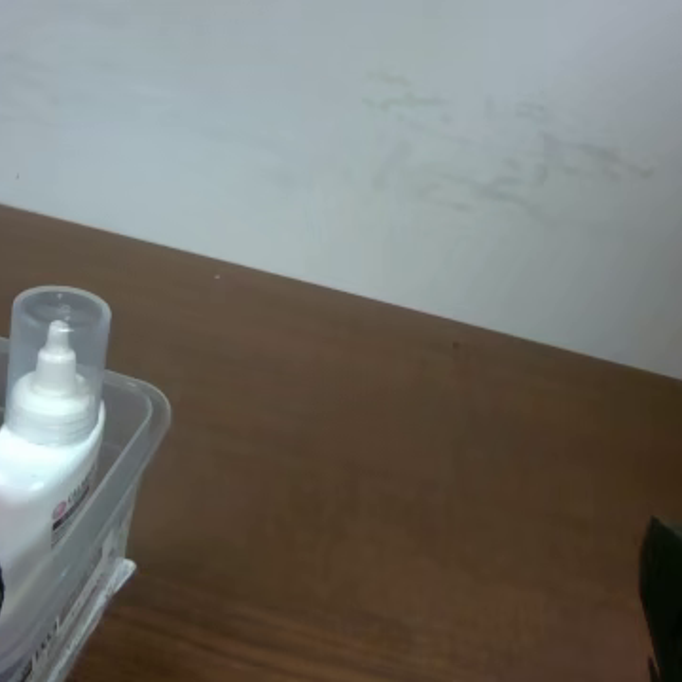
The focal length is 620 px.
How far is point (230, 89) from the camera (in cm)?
55.5
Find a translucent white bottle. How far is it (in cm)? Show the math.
Position in the image: (42, 476)
Opposite edges: (32, 613), (58, 289)
Size in pixels = sqrt((58 - 32)^2 + (613 - 289)^2) = 325 px
Physical size: about 9.4 cm
Distance = focal length * physical size / size in pixels = 620 * 9.4 / 325 = 17.9 cm
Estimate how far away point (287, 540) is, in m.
0.327
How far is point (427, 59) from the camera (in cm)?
51.9
